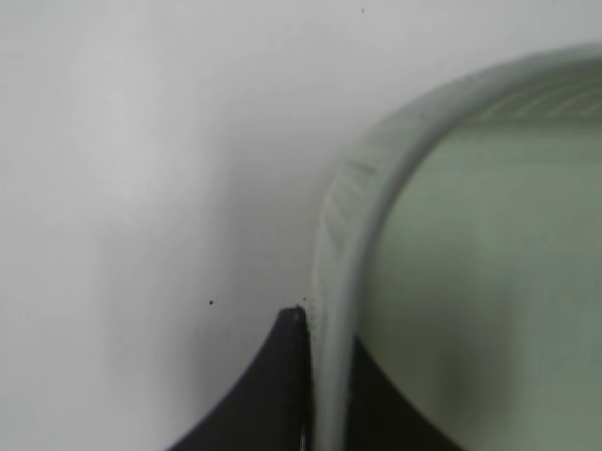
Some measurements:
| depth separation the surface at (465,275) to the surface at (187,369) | 39 millimeters. |
